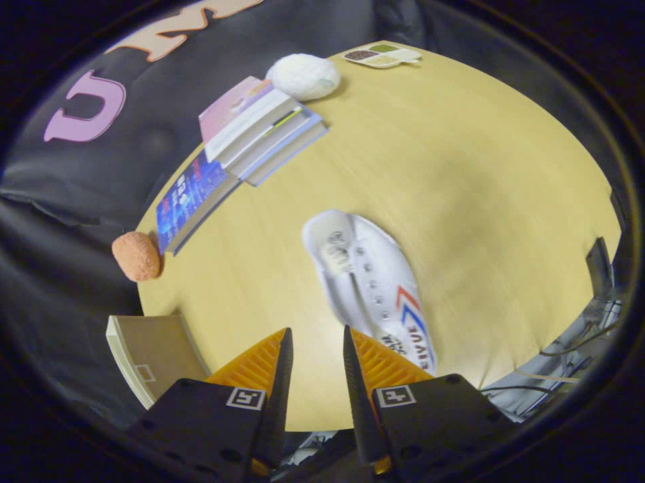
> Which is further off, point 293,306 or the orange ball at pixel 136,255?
the orange ball at pixel 136,255
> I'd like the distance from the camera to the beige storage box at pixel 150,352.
about 24.9 cm
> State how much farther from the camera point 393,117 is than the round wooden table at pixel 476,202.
about 6.2 cm
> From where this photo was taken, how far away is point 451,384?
about 5.8 cm
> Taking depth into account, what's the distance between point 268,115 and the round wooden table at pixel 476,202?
about 31.3 cm
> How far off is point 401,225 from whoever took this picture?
about 25.6 cm
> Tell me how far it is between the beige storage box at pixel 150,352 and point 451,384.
about 43.6 cm
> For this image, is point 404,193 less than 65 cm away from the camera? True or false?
true
